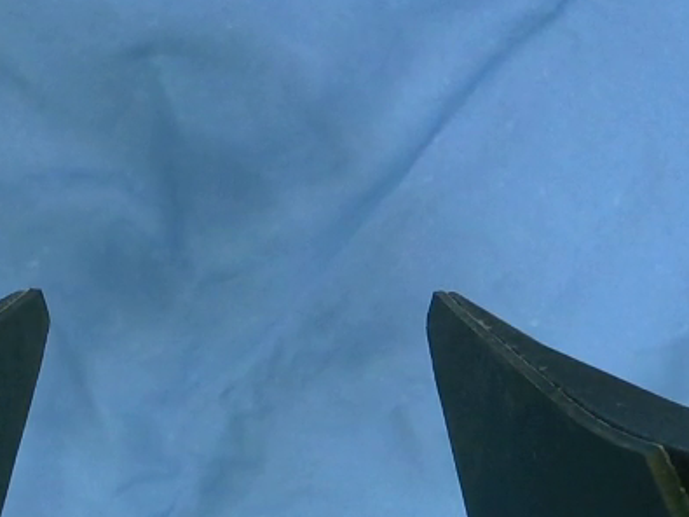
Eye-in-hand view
- How far from the camera would you say the spot at pixel x=667, y=23 is? (in meters)
- 0.235m.
- farther from camera: the spot at pixel x=573, y=477 than the spot at pixel x=196, y=337?
- Nope.
- For this image, determine the depth of the spot at pixel x=138, y=404. (in meters)
- 0.235m.
- i need the depth for the spot at pixel x=149, y=25
(in meters)
- 0.206m.
- Check if the spot at pixel x=583, y=420 is closer to camera than the spot at pixel x=541, y=21.
- Yep.
